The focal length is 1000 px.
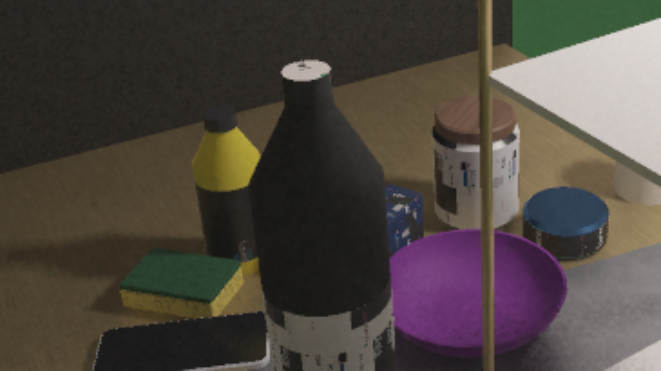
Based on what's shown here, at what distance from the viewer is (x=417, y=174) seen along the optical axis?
1.115m

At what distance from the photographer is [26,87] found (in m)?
1.163

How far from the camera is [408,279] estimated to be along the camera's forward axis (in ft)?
3.016

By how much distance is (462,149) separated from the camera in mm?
959

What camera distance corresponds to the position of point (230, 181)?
93.2cm

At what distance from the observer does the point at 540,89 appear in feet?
1.927

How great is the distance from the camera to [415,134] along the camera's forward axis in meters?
1.194
